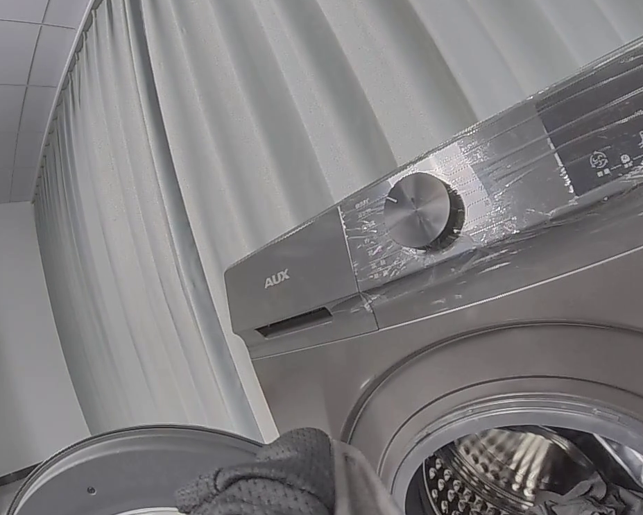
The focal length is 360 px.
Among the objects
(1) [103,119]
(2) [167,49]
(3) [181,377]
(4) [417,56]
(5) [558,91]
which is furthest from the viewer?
(1) [103,119]

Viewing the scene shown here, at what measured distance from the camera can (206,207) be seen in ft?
3.746

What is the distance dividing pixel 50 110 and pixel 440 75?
3070 millimetres

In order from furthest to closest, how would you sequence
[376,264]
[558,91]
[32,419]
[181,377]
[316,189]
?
[32,419] → [181,377] → [316,189] → [376,264] → [558,91]

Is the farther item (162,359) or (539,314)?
(162,359)

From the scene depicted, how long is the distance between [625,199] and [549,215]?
0.051 m

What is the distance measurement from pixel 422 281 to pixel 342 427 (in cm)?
19.9

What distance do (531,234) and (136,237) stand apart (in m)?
1.582

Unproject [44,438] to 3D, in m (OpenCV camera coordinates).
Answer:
(-2.616, 1.724, 2.647)

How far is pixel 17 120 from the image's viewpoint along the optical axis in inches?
88.69

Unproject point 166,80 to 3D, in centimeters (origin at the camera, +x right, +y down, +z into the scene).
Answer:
(-57.6, -66.3, 119.5)

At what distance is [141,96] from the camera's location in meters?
1.297

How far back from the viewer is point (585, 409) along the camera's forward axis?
0.222 m

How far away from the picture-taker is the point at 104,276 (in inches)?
72.98

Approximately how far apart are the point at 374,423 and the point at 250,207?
2.586 ft

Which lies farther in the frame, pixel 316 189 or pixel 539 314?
pixel 316 189

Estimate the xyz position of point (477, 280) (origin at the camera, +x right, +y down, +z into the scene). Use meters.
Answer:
(0.117, 0.017, 0.257)

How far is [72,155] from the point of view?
2112 mm

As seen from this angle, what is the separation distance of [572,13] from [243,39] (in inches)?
34.80

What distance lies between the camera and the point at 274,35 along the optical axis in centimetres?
90.3

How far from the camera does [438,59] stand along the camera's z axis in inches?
28.59

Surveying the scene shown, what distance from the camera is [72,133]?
6.852 feet

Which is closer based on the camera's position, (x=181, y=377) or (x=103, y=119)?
(x=181, y=377)
